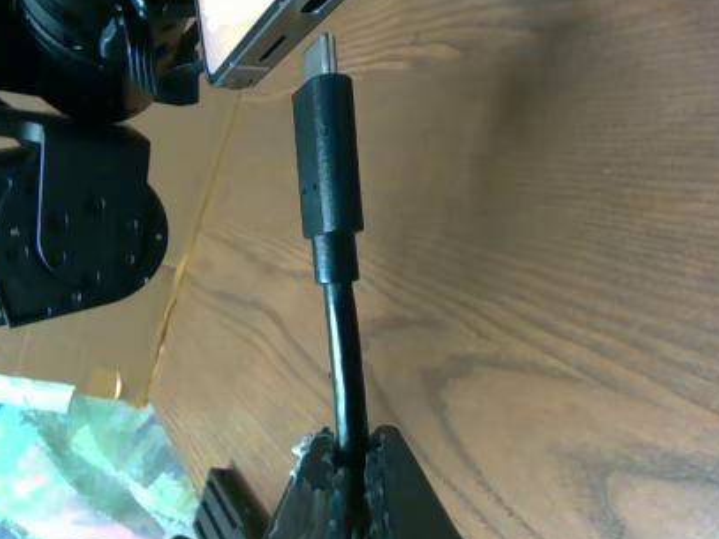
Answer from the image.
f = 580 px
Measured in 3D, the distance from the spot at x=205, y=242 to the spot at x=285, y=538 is 732 millimeters.
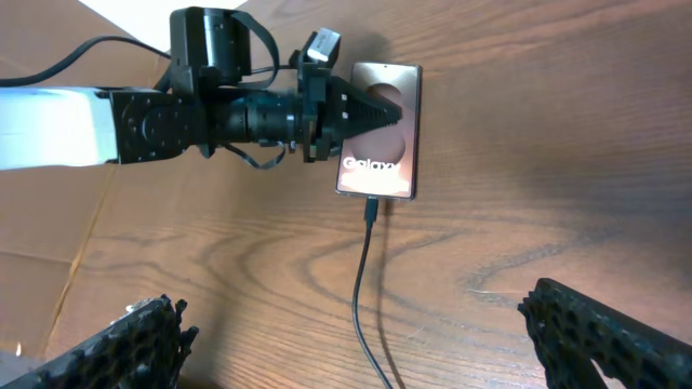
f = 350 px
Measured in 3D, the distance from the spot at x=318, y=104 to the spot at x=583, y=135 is 222 millimeters.
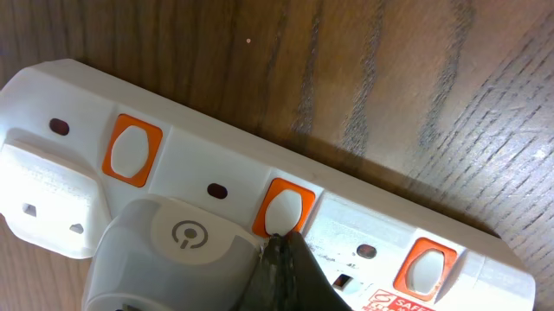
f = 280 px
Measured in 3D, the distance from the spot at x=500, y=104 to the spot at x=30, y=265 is 251 millimeters.
